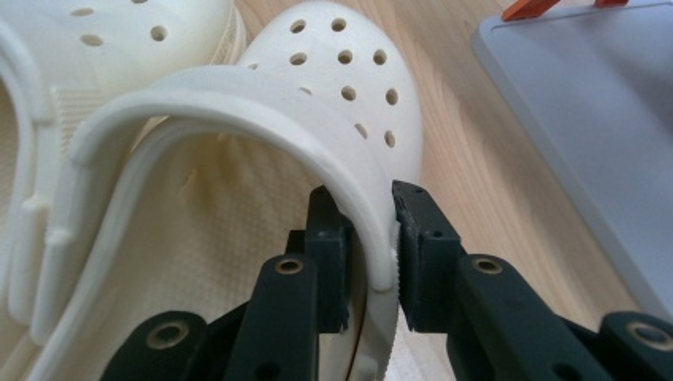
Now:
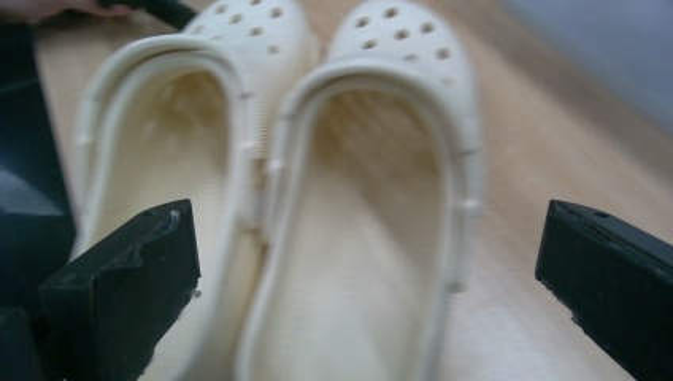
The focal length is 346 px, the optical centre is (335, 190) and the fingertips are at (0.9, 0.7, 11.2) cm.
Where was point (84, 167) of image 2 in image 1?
out of view
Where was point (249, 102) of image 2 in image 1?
[47, 134]
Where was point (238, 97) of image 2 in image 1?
[28, 123]
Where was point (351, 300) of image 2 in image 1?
out of view
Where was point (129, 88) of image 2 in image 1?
out of view
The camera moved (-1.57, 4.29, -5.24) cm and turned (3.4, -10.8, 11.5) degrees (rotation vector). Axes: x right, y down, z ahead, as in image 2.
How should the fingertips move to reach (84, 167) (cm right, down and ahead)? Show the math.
In image 1: out of view, so can't triangulate
Estimated depth ≈ 18.2 cm
Right of the camera = (x − centre x) × depth / focal length = (84 − 335) × 18.2 / 346 = -13.2 cm
Down from the camera = (y − centre y) × depth / focal length = (167 − 190) × 18.2 / 346 = -1.2 cm
Offset = (right, down, depth) − fingertips = (-13.2, -1.2, 18.2) − (0.9, 0.7, 11.2) = (-14.1, -1.9, 7.0) cm
Would closing now pinch that exact spot? no
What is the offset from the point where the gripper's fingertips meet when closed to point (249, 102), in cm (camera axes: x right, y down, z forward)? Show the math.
In image 1: (47, 134)
Lens distortion: small
Without the rotation = (47, 134) rotated by (-3.4, 10.8, -11.5) degrees = (141, 205)
Shift in x = 141 − 249 = -108 px
Pixels from centre = 141 − 335 = -194 px
Depth = (focal length × move right − pixels from centre × move ahead) / shift = (346 × (-1.57) − (-194) × (-5.24)) / (-108) = (-543.22 − 1016.56) / (-108) = -1559.78 / (-108) = 14.4 cm
Right of the camera = (x − centre x) × depth / focal length = (249 − 335) × 14.4 / 346 = -3.6 cm
Down from the camera = (y − centre y) × depth / focal length = (102 − 190) × 14.4 / 346 = -3.7 cm
Offset = (right, down, depth) − fingertips = (-3.6, -3.7, 14.4) − (0.9, 0.7, 11.2) = (-4.5, -4.4, 3.2) cm
Would closing now pinch that exact spot? no
